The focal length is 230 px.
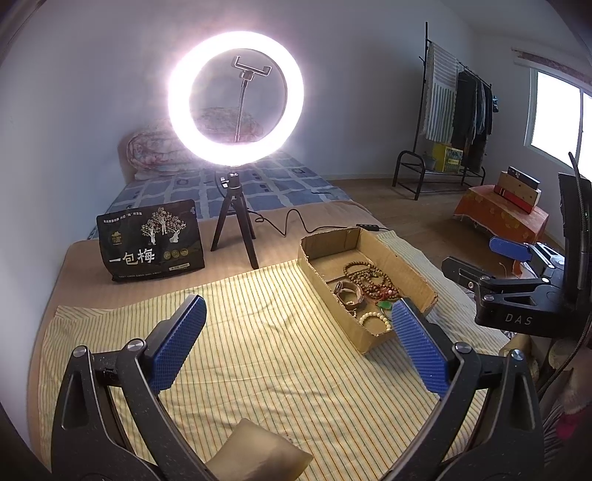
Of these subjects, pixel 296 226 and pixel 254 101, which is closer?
pixel 296 226

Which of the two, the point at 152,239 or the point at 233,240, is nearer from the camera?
the point at 152,239

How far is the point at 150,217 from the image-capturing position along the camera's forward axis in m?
0.39

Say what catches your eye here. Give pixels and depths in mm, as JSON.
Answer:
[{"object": "box", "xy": [407, 270], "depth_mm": 410}]

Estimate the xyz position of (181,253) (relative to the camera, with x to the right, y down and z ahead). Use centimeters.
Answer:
(-23.4, 3.9, 42.1)

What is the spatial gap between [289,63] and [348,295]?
45.6 centimetres

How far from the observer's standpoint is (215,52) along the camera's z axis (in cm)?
26.2

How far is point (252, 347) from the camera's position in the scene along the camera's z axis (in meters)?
0.32

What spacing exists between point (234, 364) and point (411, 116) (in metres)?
2.50

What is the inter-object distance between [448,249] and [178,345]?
1.46 meters

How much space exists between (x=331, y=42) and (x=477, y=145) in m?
1.81

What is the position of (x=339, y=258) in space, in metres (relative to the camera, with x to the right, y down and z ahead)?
(0.098, 0.054, 0.508)

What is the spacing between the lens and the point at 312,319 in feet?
1.21

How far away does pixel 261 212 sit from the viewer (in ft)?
2.31

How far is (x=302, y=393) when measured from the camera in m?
0.26

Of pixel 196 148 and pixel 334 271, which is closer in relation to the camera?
pixel 196 148

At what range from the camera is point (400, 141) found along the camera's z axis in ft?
6.70

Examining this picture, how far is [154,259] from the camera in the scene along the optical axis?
40.1 cm
